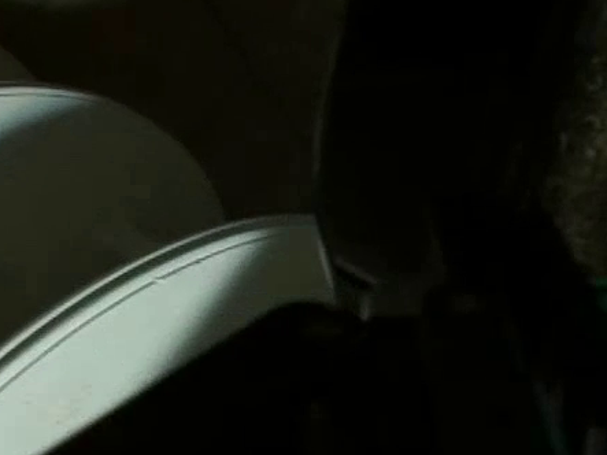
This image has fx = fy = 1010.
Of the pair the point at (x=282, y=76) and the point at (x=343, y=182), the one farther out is the point at (x=282, y=76).
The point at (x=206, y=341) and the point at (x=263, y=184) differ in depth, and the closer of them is the point at (x=206, y=341).
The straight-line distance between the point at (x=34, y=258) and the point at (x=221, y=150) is 23.9 inches.
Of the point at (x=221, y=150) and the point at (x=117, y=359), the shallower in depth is the point at (x=117, y=359).
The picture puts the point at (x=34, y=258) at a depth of 29.9 inches.
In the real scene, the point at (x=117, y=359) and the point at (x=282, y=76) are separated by 36.4 inches, point to point.
